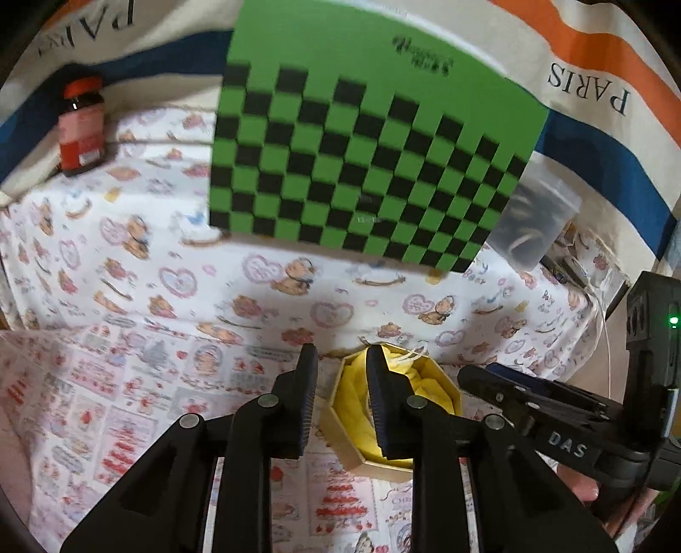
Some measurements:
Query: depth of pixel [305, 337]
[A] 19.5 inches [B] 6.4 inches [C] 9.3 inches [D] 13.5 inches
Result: C
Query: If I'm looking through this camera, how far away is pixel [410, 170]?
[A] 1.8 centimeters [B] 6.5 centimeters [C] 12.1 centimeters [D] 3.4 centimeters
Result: C
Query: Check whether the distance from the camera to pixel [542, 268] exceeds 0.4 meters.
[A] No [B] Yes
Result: A
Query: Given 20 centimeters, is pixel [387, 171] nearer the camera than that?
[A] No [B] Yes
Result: B
